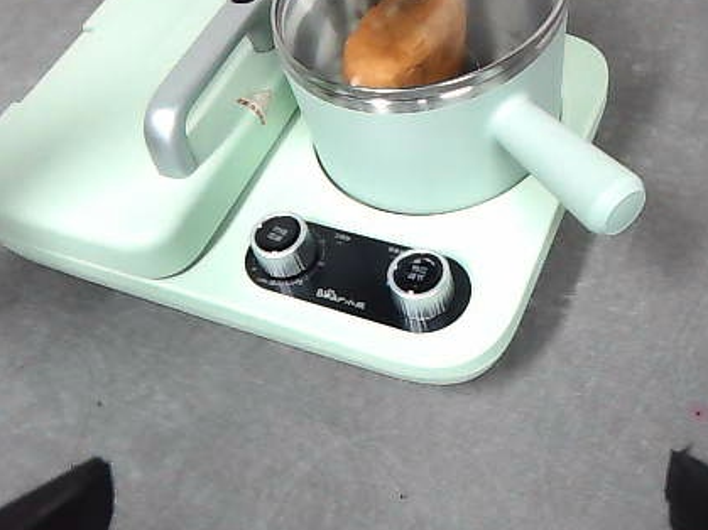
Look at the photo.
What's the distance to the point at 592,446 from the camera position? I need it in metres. around 0.393 metres
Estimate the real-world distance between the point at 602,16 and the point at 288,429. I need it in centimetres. around 39.2 centimetres
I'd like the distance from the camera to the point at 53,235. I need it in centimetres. around 45.2 centimetres
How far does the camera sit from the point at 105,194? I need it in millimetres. around 446 millimetres
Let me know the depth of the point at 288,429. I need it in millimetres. around 435 millimetres
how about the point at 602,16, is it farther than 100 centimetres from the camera no
